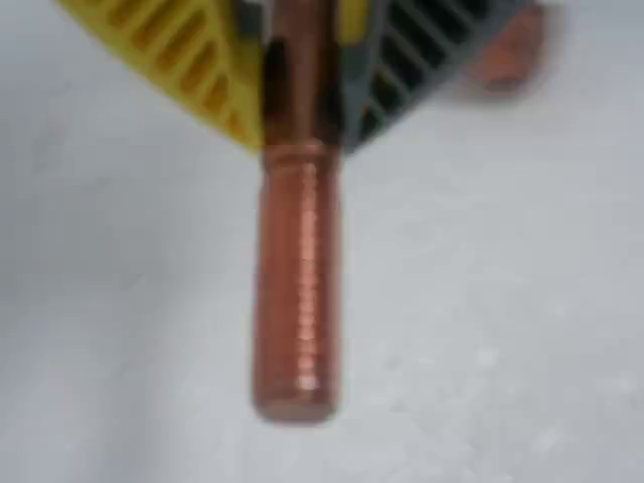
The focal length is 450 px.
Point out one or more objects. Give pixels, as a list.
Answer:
- bolt (297, 302)

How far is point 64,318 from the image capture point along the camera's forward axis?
0.194 m
